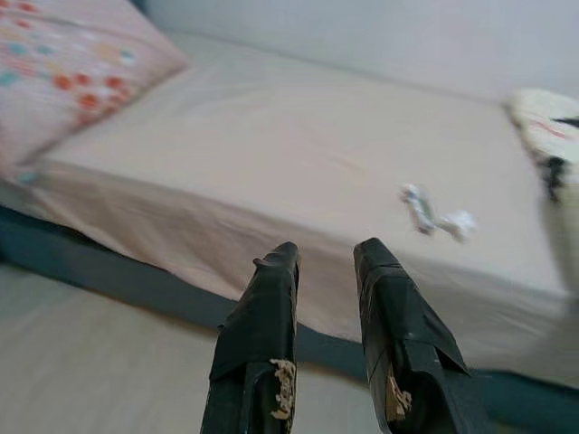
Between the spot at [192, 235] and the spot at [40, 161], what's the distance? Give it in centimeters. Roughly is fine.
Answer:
Somewhere around 33 centimeters.
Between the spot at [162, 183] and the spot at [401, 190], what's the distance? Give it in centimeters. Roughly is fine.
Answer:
Somewhere around 46 centimeters.
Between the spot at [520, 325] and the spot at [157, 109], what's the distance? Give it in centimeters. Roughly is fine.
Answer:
Somewhere around 87 centimeters.
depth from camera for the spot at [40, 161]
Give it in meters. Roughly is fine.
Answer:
Roughly 0.70 meters from the viewpoint.
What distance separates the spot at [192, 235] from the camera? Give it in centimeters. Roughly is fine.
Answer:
I'd say 70 centimeters.
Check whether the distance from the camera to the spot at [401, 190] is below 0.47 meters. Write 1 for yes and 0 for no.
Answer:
0
